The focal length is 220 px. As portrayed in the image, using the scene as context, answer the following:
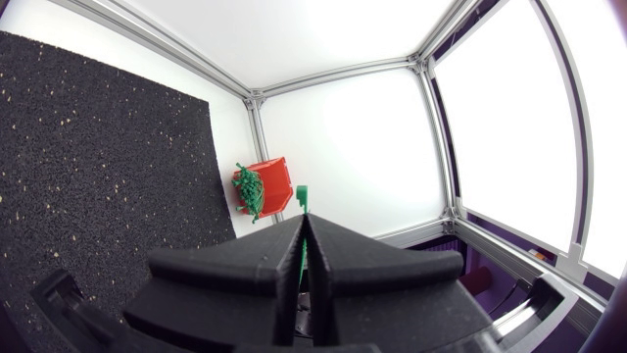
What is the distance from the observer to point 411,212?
2.803 feet

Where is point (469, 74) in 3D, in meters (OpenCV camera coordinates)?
(0.536, -0.278, 0.533)

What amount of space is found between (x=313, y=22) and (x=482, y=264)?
302.6cm

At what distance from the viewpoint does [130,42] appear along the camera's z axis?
0.277 m

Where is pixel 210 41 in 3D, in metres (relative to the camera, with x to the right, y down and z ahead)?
(-0.239, -0.300, 0.471)

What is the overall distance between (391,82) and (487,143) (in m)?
0.471

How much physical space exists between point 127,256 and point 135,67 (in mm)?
322

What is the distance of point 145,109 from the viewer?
309mm

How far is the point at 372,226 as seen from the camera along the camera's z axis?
880mm

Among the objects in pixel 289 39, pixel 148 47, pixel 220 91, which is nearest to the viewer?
pixel 148 47

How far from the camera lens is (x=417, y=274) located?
0.121ft

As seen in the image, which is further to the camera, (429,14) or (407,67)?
(407,67)

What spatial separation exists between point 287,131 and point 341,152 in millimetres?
238

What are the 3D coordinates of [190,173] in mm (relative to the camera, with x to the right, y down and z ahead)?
(-235, 27, 417)

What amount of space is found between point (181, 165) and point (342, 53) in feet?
2.104

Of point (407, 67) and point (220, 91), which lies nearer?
point (220, 91)

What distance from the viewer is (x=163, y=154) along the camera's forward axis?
0.342 metres

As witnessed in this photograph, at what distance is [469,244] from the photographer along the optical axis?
637 mm

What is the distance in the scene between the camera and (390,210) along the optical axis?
86.8 centimetres

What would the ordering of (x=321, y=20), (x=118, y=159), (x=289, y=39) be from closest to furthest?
(x=118, y=159) → (x=321, y=20) → (x=289, y=39)

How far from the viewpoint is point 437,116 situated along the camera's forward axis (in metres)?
0.807

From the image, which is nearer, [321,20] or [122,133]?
[122,133]

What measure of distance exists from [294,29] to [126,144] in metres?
0.485
